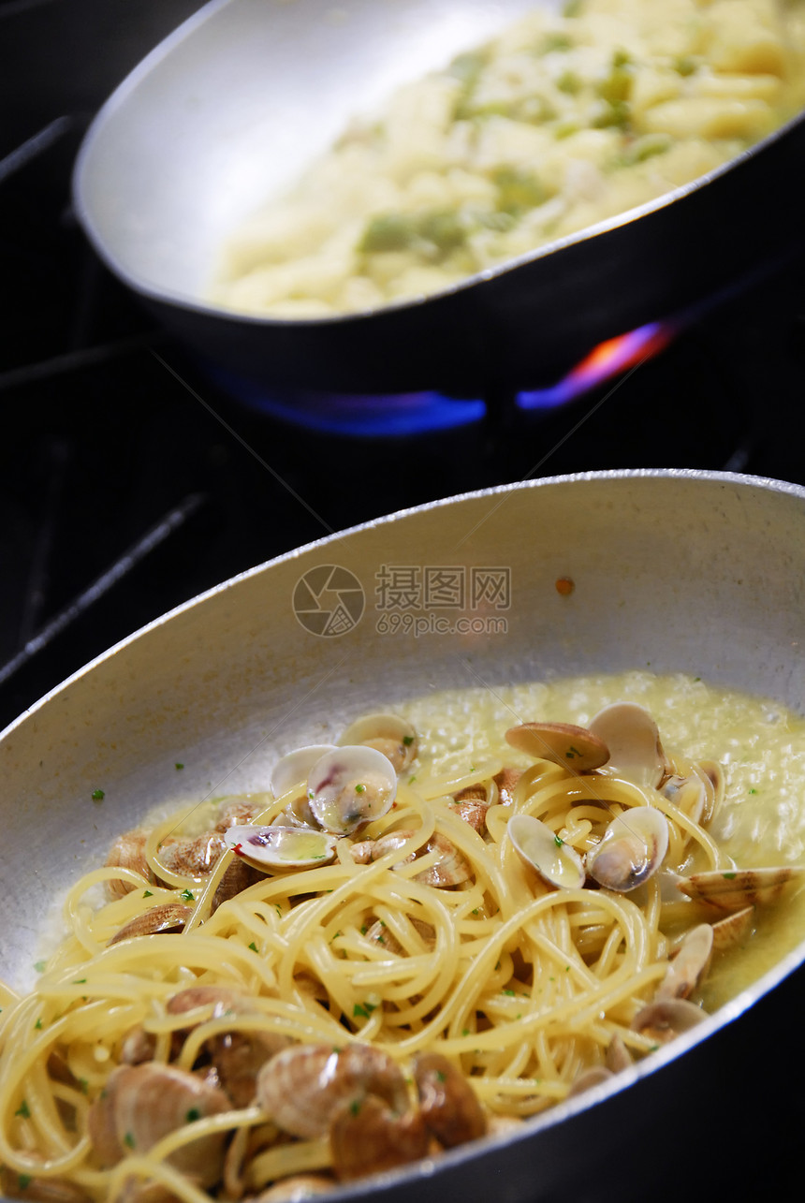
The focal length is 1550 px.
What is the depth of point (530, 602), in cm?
55.2
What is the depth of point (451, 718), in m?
0.536
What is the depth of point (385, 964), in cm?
44.6
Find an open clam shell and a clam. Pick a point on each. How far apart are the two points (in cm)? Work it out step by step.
Open clam shell: at (281, 845), depth ≈ 47.7 cm
Clam: at (738, 886), depth ≈ 43.4 cm
Gap across the image ≈ 13.1 cm
Depth gap = 47.7 − 43.4 = 4.3 cm
Straight-line distance = √(gap across the image² + depth gap²) = √(13.1² + 4.3²) = 13.8 cm
